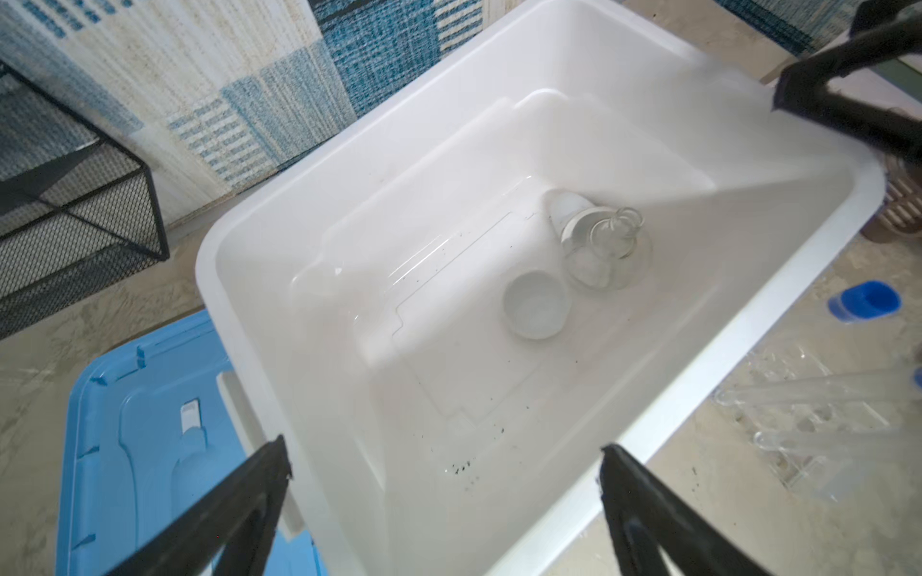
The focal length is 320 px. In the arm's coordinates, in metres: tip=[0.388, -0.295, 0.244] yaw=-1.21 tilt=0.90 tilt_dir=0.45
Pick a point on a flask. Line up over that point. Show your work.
Flask: pixel (607, 250)
Where the gripper would land: (468, 444)
Error right in the image: about 0.130 m
Error up in the image: about 0.143 m
Image right, in the arm's axes = (cos(yaw), sin(yaw)) = (cos(-1.21), sin(-1.21)) = (0.353, -0.936)
Image up, in the arm's axes = (-sin(yaw), cos(yaw)) = (0.936, 0.353)
Move = error right * image right + error up * image up = 0.130 * (0.353, -0.936) + 0.143 * (0.936, 0.353) = (0.180, -0.071) m
Goal = tip + move = (0.388, -0.295) + (0.180, -0.071) = (0.568, -0.366) m
Length of the move = sqrt(0.180^2 + (-0.071)^2) = 0.193 m
Lined up already (within 0.02 m)? 0.193 >= 0.02, so no
